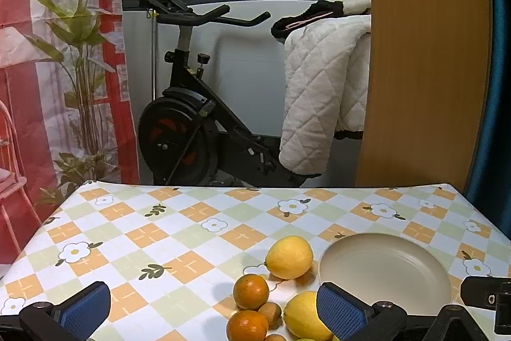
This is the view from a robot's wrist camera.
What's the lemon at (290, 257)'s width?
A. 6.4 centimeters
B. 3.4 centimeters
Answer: A.
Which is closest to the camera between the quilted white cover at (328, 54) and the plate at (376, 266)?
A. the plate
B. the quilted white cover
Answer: A.
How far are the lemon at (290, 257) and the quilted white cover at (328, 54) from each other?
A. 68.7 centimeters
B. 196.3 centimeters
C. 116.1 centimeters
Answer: A.
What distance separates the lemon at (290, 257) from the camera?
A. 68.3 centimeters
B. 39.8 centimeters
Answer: B.
